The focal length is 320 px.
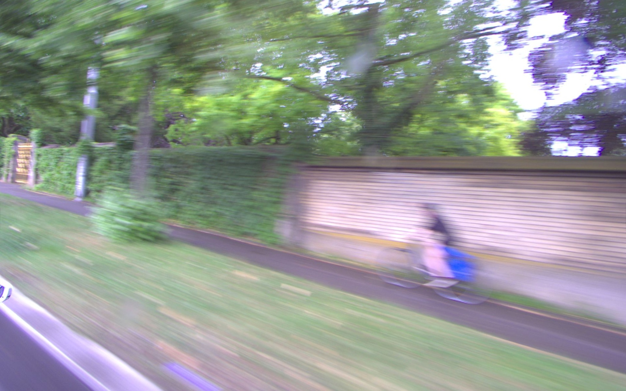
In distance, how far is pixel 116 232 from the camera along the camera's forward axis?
19.9 feet

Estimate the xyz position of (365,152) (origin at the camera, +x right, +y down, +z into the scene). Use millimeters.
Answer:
(1472, -1436, 9381)

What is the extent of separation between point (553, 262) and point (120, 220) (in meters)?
7.83

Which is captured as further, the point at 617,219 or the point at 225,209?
the point at 225,209

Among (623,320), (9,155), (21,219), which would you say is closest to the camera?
(623,320)

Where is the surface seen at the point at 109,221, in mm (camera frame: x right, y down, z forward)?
(-3968, 321, 6228)

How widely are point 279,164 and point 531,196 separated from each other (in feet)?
19.0

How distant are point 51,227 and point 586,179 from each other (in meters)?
10.3

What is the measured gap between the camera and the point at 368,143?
30.7 feet

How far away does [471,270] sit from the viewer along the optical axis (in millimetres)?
5211

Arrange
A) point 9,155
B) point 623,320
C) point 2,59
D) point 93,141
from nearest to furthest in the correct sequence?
1. point 623,320
2. point 2,59
3. point 93,141
4. point 9,155

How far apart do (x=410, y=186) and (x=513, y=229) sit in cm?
209

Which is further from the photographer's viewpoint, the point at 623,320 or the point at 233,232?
the point at 233,232

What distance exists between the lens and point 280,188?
348 inches

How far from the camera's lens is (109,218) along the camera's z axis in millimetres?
5893

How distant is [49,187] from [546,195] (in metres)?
20.8

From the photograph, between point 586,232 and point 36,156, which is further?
point 36,156

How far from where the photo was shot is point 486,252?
6197 mm

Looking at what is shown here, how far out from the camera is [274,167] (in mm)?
8743

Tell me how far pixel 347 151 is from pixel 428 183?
19.1 metres

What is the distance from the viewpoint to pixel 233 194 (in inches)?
381

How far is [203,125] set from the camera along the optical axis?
18017 mm

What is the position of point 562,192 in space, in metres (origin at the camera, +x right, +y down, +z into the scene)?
(4.37, -0.20, 5.67)
